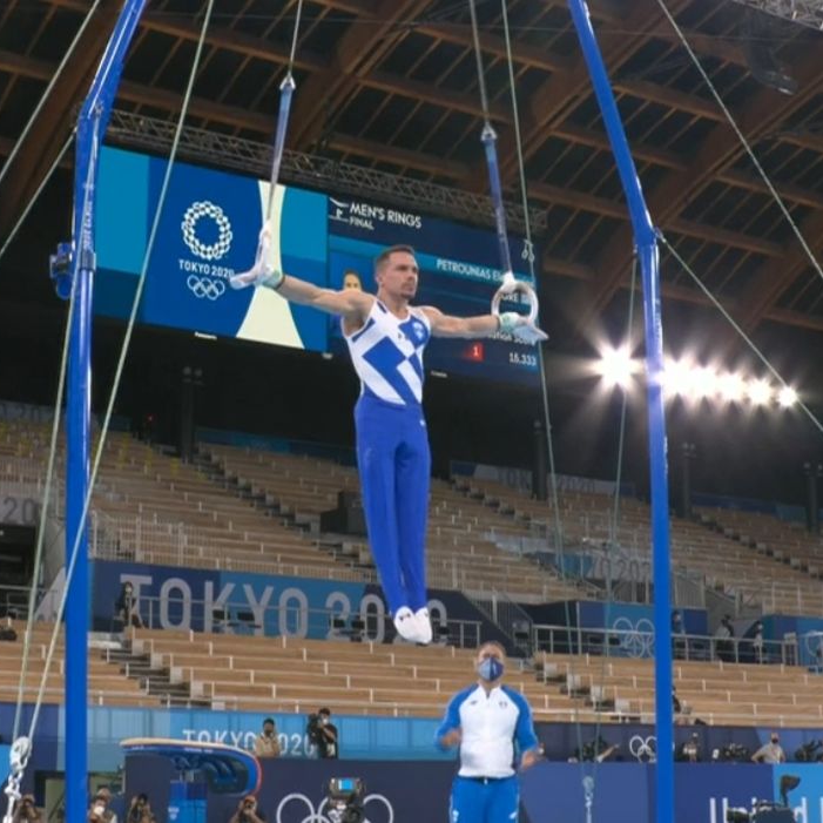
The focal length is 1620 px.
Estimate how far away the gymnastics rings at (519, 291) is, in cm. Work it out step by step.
Edges: (491, 300), (539, 310)
Actual span ≈ 24.7 cm
Span in the image = √((539 - 491)² + (310 - 300)²) = 49 px
Distance = focal length × actual span / span in the image = 1620 × 24.7 / 49 = 816.6 cm
